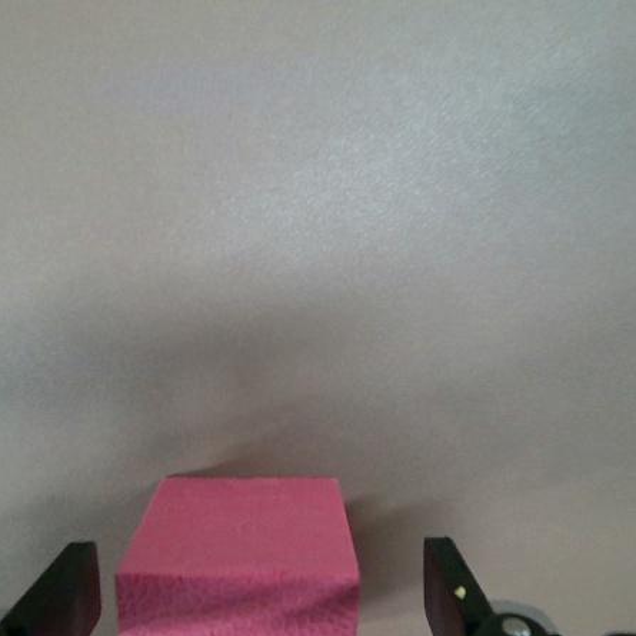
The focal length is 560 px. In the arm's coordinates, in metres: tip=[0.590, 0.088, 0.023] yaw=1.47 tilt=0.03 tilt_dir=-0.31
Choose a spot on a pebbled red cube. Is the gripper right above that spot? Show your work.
Pebbled red cube: pixel (240, 573)
Where the gripper would land: (262, 546)
Error right in the picture ≈ -0.003 m
Error up in the picture ≈ 0.011 m, after correcting for the viewing angle (in raw pixels, the point is below the landing spot)
Picture right, in the arm's axes = (cos(yaw), sin(yaw)) = (cos(1.47), sin(1.47)) = (0.101, 0.995)
Picture up, in the arm's axes = (-sin(yaw), cos(yaw)) = (-0.995, 0.101)
Move = error right × picture right + error up × picture up = -0.003 × (0.101, 0.995) + 0.011 × (-0.995, 0.101) = (-0.011, -0.002) m
New position = tip + move = (0.590, 0.088) + (-0.011, -0.002) = (0.579, 0.086) m
Distance to move = √((-0.011)² + (-0.002)²) = 0.011 m
Lined up (within 0.02 m)? 0.011 < 0.02, so yes
